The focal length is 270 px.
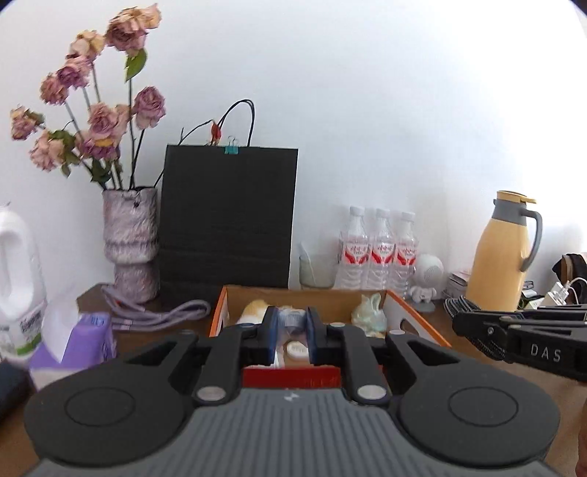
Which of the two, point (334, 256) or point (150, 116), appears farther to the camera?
point (334, 256)

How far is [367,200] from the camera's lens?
59.9 cm

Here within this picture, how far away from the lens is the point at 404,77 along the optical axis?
535mm

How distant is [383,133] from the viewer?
56.6cm

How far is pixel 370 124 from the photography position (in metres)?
0.559

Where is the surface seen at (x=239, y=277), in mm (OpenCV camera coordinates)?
(-100, 58, 503)

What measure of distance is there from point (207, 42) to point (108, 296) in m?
0.605

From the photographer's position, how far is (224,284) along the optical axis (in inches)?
19.87

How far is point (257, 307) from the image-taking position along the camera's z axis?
0.447m

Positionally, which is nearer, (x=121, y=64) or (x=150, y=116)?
(x=150, y=116)

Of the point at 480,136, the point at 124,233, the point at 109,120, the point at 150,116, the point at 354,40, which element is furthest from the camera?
the point at 480,136

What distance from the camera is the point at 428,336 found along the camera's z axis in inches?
14.86

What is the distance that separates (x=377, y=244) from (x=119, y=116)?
55.7 cm

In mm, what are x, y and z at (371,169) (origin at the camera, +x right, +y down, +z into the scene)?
(176, -172, 584)

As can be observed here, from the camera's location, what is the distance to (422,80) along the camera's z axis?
0.539 metres

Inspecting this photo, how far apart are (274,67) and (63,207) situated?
640mm

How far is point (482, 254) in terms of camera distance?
490 mm

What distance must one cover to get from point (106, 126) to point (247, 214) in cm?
29.4

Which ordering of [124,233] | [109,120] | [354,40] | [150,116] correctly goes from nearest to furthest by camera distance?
[109,120] → [150,116] → [124,233] → [354,40]

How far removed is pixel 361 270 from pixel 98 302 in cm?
58.1

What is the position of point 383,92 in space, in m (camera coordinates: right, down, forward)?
(0.211, -0.358, 0.543)

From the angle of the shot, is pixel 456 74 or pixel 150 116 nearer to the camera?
pixel 150 116

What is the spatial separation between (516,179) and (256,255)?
2.615ft
